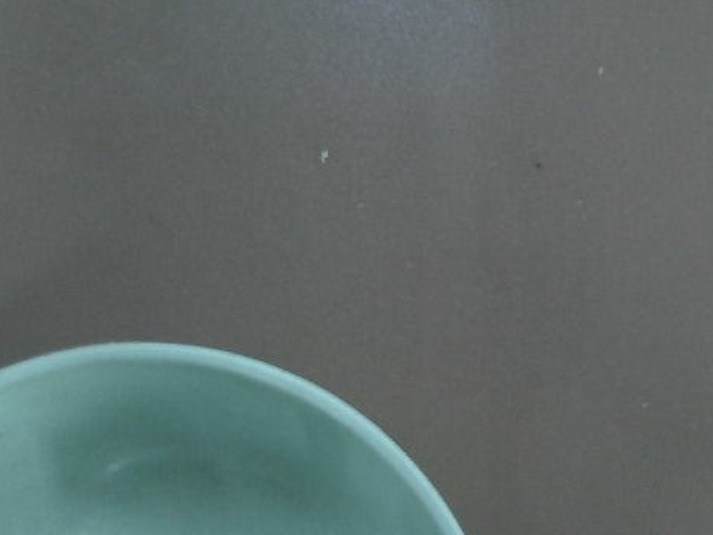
How far off is the point at x=558, y=0 from whoever took this picture? Tell me briefly.
Answer:
Around 20.0 cm.
How far off is the point at x=174, y=451 from whoever took this picture? Tell me briefly.
Answer:
Around 17.3 cm.
How far off is the point at x=581, y=178 from whoever took this picture? Tell me briefly.
Answer:
Around 19.5 cm.
How far off is the point at x=202, y=100 from whoever took this picture? Tell me briefly.
Answer:
Around 19.7 cm.
How far off is the point at x=93, y=283 from whoever took this picture? Tell me briefly.
Answer:
Around 19.2 cm.
